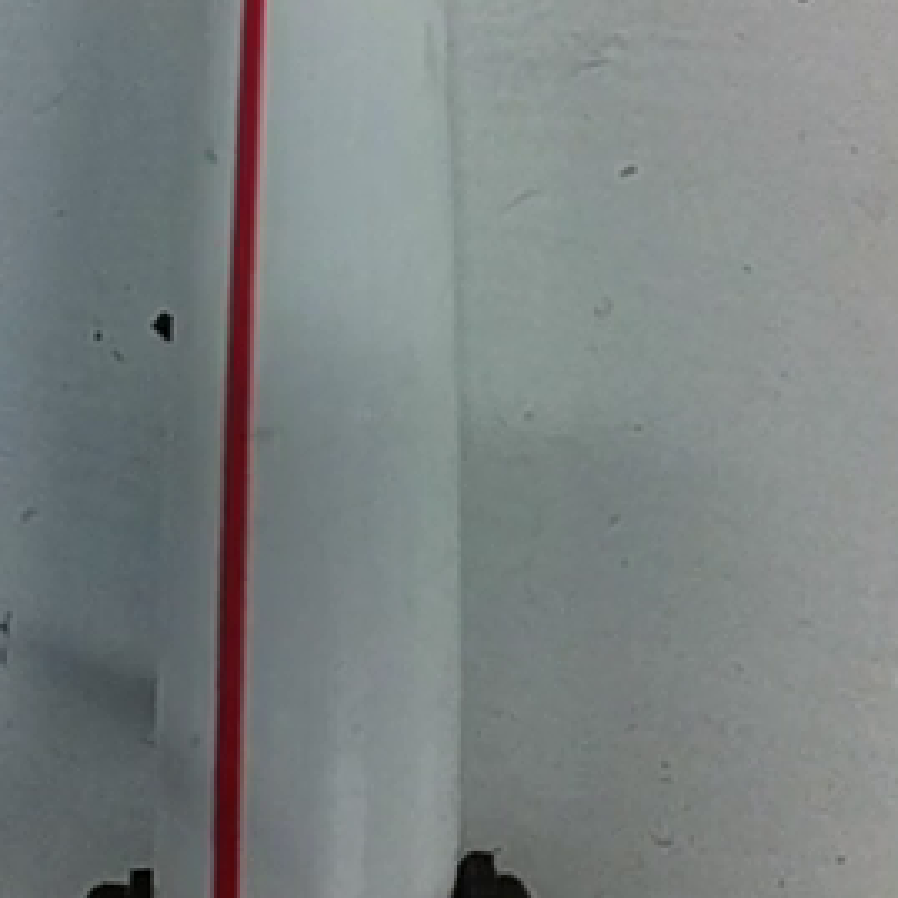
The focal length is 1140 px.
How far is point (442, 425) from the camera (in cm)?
10.0
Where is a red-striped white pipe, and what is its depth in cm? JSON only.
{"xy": [305, 842], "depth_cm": 8.3}
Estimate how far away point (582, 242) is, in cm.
10.9
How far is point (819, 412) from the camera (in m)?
0.094
